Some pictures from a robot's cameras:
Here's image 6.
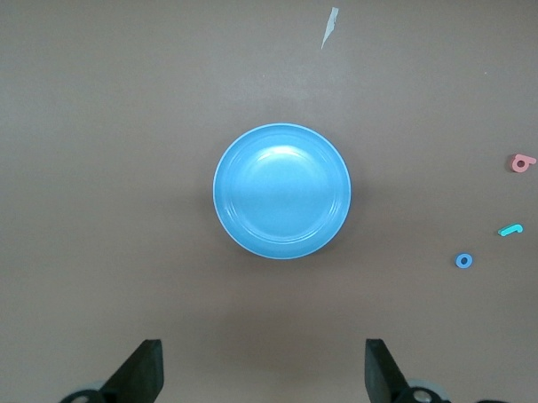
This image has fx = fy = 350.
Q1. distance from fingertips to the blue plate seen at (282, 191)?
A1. 363 millimeters.

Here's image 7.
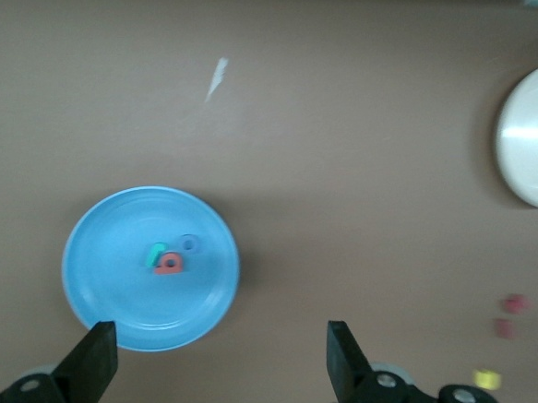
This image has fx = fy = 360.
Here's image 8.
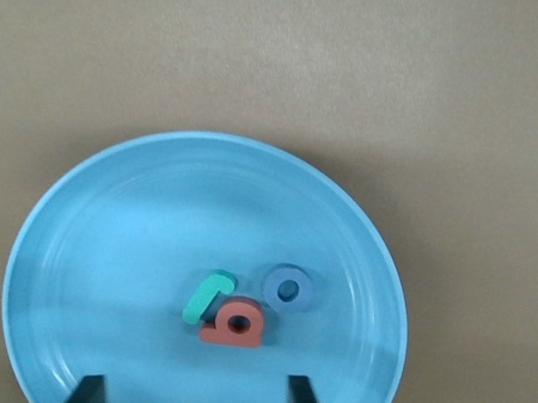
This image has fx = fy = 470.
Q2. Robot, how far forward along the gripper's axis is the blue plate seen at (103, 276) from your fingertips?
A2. 82 millimeters.

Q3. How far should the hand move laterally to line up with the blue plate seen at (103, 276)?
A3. Left: 54 millimeters.

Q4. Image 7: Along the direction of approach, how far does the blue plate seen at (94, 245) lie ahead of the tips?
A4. 253 millimeters.

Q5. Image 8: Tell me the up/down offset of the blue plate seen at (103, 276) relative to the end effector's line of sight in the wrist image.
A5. Up: 26 millimeters.

